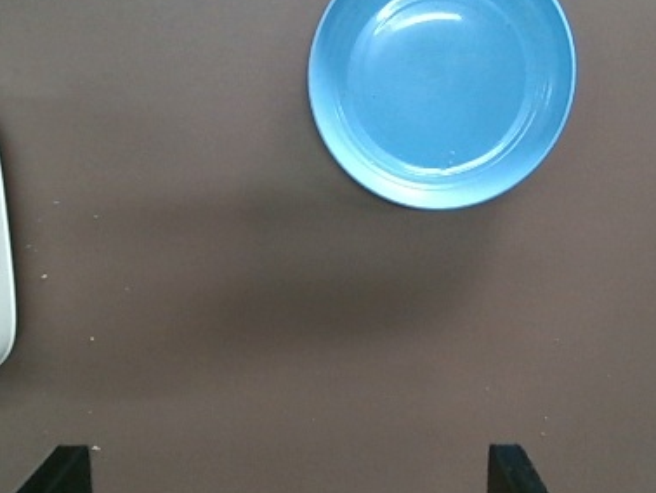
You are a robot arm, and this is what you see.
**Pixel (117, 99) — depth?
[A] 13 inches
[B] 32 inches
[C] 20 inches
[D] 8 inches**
C

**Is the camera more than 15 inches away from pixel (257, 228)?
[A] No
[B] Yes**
B

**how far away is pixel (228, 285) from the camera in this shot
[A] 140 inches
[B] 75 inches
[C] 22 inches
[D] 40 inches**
C

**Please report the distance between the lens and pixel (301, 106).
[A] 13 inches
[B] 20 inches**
B

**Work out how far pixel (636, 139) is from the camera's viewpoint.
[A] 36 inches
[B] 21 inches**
B

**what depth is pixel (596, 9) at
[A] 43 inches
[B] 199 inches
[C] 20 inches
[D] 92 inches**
C

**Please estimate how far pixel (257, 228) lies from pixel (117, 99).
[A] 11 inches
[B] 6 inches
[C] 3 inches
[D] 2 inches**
B

